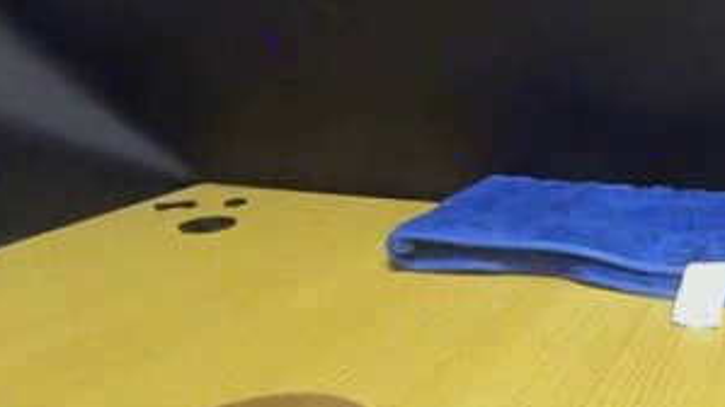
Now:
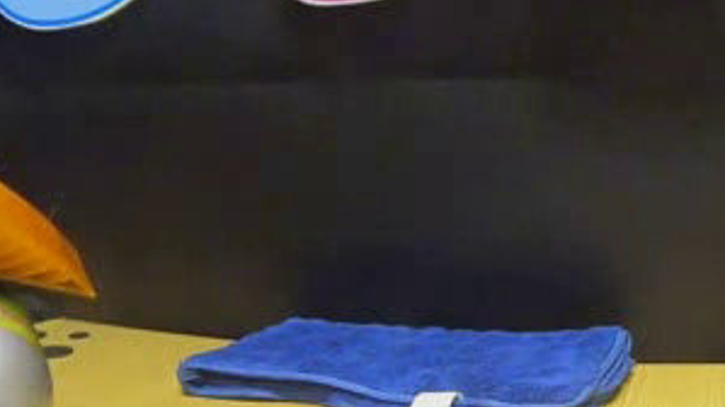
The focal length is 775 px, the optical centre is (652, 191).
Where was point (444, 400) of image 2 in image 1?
[721, 273]
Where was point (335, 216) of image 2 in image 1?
[566, 69]
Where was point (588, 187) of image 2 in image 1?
out of view
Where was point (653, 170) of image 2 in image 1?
out of view
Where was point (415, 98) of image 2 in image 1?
out of view
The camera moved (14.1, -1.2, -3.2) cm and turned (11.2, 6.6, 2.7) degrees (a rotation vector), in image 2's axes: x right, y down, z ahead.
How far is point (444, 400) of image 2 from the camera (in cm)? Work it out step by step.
Same point in image 1: (721, 273)
Lens distortion: too large to triangulate
Estimated depth ≈ 53.3 cm
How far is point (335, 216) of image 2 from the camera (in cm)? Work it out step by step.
Same point in image 1: (566, 69)
Lens distortion: too large to triangulate
Estimated depth ≈ 66.5 cm
